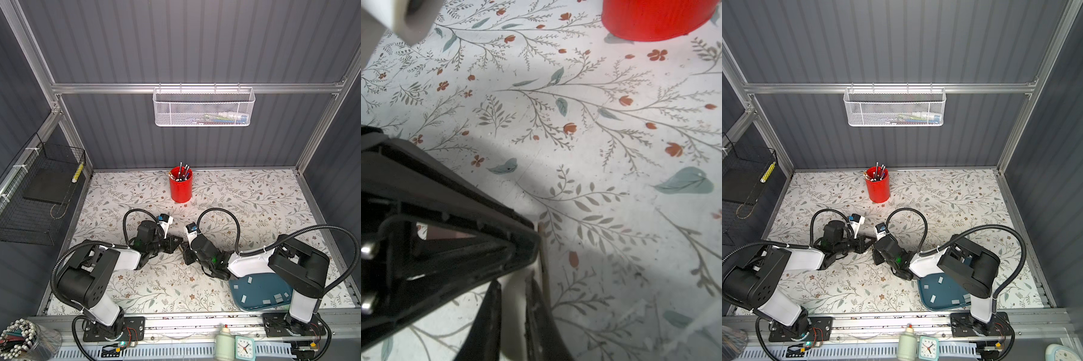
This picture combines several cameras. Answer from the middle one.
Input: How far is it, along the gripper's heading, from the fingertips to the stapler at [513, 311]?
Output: 1.3 cm
